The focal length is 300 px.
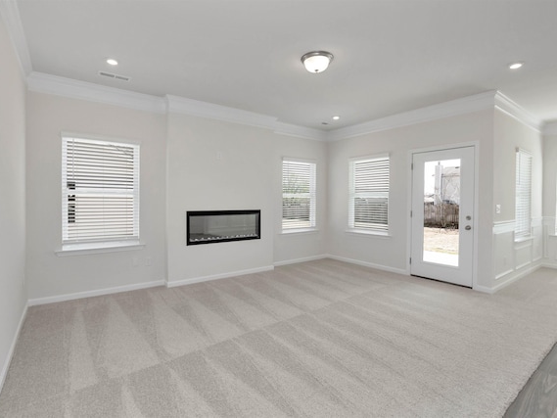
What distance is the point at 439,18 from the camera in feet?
8.04

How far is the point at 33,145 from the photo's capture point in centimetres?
357

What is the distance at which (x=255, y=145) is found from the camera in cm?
532

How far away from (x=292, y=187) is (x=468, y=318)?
3.71m

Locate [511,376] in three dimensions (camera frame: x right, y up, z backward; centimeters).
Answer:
(176, -126, -229)

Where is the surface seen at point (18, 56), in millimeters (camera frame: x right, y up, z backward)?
(-2547, 1494, -2907)

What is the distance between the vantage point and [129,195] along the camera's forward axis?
4.26 meters

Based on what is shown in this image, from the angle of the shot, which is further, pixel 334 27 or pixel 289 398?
pixel 334 27

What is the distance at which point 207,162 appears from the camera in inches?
187

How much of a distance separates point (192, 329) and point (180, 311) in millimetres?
526

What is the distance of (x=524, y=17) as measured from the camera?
2429 millimetres

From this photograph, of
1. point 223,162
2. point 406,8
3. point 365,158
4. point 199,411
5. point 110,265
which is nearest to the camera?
point 199,411

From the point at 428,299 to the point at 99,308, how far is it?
13.6ft

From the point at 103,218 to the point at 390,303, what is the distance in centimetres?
395

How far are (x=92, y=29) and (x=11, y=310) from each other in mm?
2555

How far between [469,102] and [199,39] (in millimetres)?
3826

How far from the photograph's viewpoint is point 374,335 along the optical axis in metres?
2.94

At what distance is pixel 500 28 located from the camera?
102 inches

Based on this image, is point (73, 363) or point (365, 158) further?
point (365, 158)

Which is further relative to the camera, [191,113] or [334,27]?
[191,113]

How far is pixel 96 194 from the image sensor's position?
401 cm

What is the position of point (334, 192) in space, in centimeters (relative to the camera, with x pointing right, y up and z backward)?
(120, 36, -651)

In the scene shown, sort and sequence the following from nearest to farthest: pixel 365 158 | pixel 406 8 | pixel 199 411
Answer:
pixel 199 411 < pixel 406 8 < pixel 365 158
